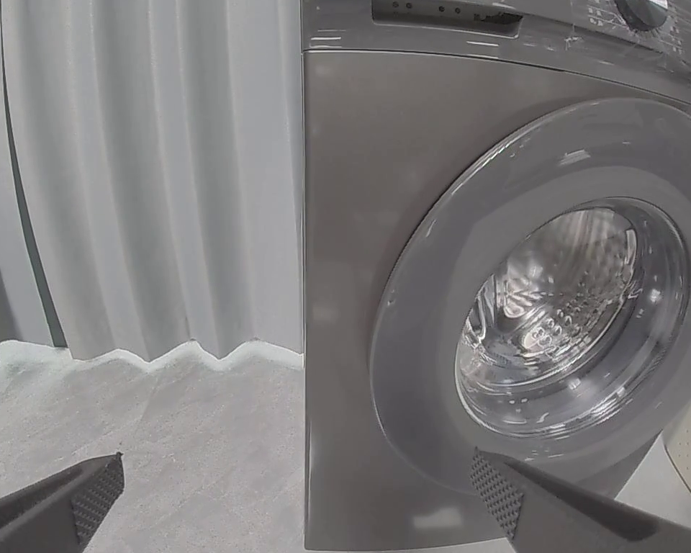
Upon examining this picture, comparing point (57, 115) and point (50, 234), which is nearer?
point (57, 115)

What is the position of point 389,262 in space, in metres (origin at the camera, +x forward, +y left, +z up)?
(0.337, -0.039, 0.012)

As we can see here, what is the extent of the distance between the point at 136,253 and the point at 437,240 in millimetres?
815

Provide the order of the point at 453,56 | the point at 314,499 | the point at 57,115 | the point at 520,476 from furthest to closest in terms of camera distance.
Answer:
the point at 57,115 → the point at 314,499 → the point at 453,56 → the point at 520,476

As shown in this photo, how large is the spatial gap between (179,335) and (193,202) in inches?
16.50

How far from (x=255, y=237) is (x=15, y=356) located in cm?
91.5

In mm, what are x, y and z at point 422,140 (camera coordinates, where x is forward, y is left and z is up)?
(294, -64, 109)

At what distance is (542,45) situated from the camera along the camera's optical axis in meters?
0.26

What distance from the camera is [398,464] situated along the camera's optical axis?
0.46 metres

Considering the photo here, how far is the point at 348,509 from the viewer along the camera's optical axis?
0.49 m

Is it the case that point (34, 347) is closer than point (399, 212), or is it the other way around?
point (399, 212)

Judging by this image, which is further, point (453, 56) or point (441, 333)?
point (441, 333)

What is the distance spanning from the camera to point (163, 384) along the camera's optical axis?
920 millimetres

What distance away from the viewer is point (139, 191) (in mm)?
805

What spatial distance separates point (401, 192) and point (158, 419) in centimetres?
81.5

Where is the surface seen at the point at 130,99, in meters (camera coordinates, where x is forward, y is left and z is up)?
(0.713, 0.479, 0.409)

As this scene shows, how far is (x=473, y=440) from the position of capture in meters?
0.43

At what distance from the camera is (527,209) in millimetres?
308

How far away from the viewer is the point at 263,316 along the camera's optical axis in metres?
1.00

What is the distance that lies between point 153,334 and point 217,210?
1.344 ft

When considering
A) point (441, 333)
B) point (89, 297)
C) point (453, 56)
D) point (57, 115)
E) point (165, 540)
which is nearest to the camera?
point (453, 56)

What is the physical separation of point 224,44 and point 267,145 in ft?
0.82

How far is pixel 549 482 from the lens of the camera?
3.06 inches
